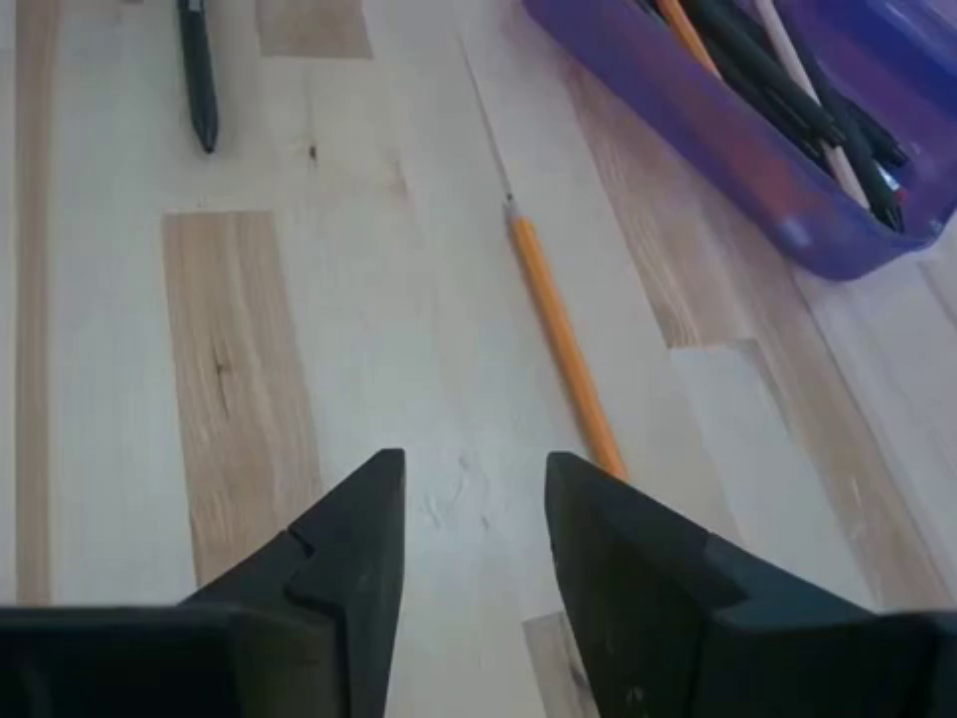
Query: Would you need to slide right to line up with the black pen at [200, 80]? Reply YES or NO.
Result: NO
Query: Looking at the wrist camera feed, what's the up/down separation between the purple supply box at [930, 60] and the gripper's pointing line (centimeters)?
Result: up by 8.4 cm
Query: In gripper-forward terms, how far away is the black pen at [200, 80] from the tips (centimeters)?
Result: ~16.6 cm
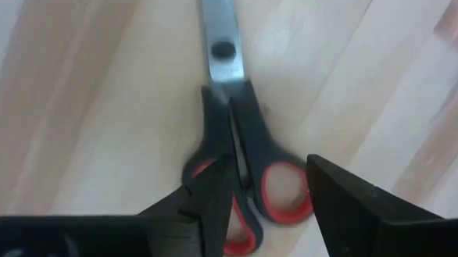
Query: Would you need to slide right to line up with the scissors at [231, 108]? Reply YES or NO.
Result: NO
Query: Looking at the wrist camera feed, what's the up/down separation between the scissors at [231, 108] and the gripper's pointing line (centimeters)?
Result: up by 1.7 cm
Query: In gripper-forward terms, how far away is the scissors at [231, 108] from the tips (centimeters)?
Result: ~2.5 cm
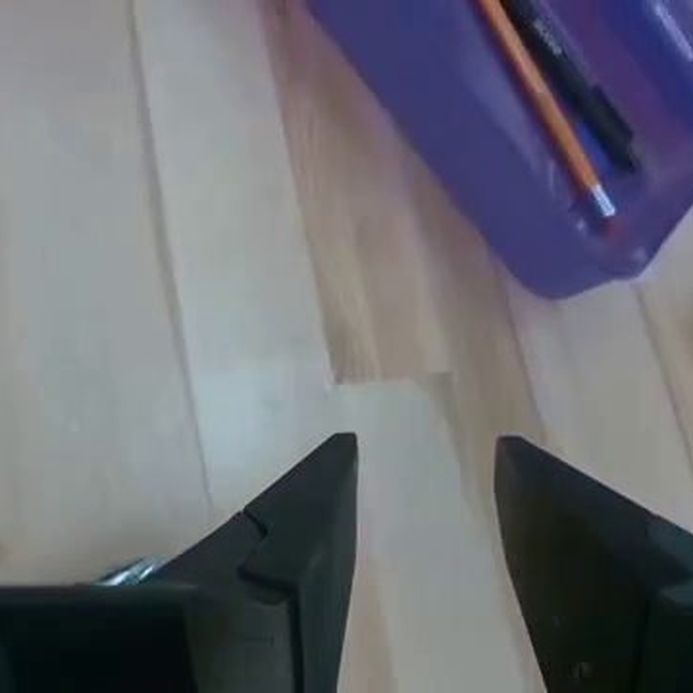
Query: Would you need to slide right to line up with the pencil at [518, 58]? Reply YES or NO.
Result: YES
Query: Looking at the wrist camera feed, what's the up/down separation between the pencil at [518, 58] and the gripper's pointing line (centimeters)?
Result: up by 8.0 cm
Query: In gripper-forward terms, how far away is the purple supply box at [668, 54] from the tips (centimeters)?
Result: ~21.6 cm
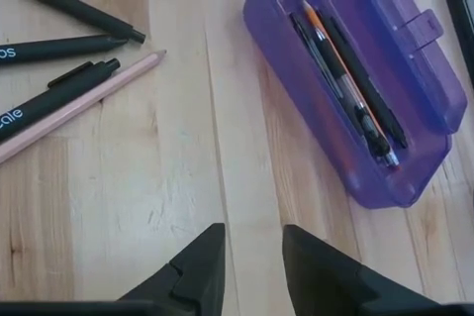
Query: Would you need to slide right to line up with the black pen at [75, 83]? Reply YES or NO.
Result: NO
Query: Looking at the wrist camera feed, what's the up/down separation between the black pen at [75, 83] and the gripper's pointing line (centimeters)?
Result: up by 4.4 cm
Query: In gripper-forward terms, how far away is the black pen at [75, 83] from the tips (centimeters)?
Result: ~9.1 cm
